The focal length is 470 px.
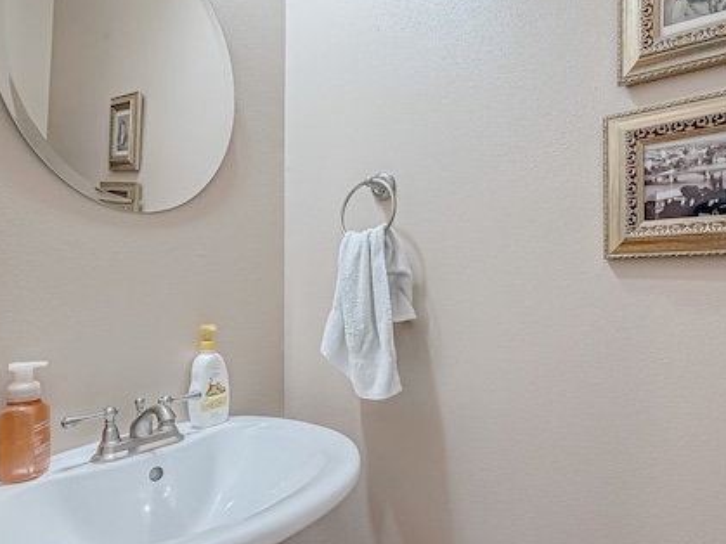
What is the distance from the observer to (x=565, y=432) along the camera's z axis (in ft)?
2.66

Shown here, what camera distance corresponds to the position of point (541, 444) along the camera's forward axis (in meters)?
0.84

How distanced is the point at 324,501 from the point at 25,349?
1.91ft

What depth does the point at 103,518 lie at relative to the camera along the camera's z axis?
2.51 feet

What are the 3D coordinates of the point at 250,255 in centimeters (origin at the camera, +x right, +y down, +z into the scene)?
(-27, -4, 114)

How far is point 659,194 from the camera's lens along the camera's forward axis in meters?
0.73

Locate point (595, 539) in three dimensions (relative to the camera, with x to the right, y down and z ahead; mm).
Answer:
(403, 465, 780)

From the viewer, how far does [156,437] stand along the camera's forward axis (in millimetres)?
884

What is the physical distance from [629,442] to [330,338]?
22.7 inches

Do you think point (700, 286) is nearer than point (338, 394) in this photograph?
Yes

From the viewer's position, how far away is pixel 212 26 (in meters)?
1.08

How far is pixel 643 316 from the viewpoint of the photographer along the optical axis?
29.3 inches

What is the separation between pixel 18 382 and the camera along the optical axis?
0.76 metres

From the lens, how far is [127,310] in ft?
3.05

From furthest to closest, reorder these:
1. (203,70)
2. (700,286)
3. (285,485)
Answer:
(203,70)
(285,485)
(700,286)

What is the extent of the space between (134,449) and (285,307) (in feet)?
1.59

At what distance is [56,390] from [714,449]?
3.58 ft

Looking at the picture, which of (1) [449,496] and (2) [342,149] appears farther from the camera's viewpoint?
(2) [342,149]

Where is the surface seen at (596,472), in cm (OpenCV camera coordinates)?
(40, 35, 78)

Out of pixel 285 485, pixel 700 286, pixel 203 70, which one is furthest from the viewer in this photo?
pixel 203 70

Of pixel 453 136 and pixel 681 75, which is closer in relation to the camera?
pixel 681 75

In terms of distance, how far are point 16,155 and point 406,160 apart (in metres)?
0.71

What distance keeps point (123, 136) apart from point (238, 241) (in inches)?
12.5
